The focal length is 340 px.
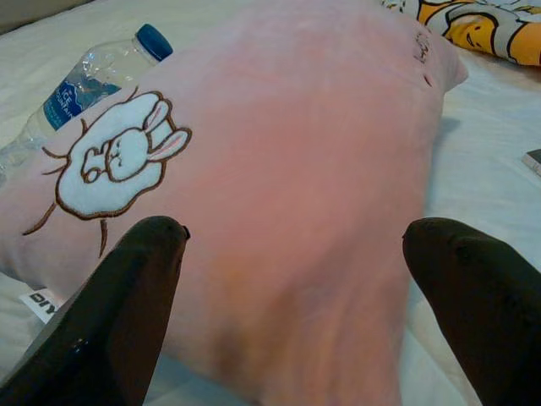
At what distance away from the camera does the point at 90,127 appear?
199mm

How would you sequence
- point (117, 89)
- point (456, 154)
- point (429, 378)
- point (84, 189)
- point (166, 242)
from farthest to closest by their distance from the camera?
point (456, 154), point (117, 89), point (429, 378), point (84, 189), point (166, 242)

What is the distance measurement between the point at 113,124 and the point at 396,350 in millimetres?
187

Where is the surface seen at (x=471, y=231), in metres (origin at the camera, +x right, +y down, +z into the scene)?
(0.047, 0.007, 0.081)

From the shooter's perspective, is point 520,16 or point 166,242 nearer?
point 166,242

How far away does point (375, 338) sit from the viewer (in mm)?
152

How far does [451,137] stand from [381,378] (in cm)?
32.0

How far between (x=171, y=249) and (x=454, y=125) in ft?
1.350

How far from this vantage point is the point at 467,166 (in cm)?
34.6

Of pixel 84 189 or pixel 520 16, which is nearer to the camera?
pixel 84 189

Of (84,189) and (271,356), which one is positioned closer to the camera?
(271,356)

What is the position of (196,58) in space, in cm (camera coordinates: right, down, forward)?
(-4.6, -9.0, 21.8)

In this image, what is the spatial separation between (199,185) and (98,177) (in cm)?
5.6

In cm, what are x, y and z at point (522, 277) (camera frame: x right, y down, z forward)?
(4.7, 1.4, 6.4)

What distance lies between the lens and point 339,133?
180mm

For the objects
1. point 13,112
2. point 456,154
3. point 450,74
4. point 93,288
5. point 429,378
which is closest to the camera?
point 93,288

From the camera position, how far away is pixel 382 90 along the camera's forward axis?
0.685 ft

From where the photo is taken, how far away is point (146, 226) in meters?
0.090

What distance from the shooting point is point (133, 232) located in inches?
3.40

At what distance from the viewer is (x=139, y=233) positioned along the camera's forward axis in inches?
3.38

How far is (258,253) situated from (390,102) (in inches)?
4.95

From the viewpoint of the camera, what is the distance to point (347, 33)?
24.2cm

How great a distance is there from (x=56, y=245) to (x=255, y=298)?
10.5cm
